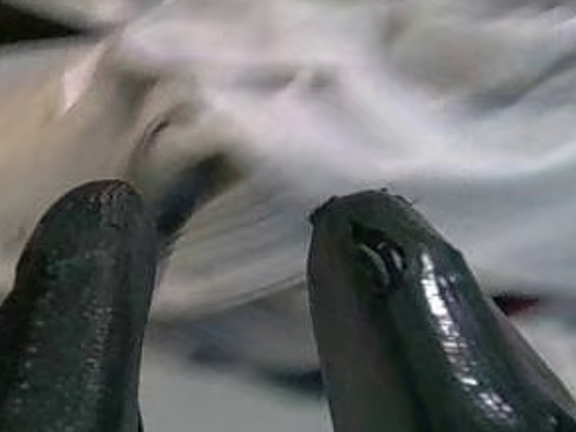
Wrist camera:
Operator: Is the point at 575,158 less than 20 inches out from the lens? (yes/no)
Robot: yes
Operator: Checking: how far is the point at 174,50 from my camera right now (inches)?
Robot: 13.7 inches
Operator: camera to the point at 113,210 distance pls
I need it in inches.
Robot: 3.5 inches
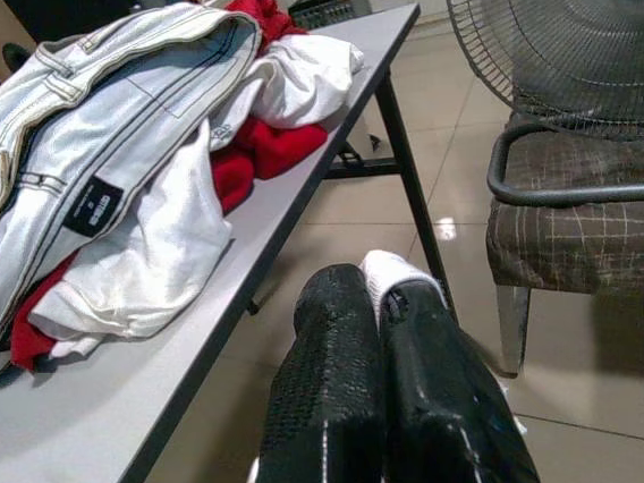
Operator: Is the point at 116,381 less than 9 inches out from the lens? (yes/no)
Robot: no
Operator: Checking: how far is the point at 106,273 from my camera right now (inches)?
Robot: 12.6 inches
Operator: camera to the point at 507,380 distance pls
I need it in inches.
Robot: 36.6 inches
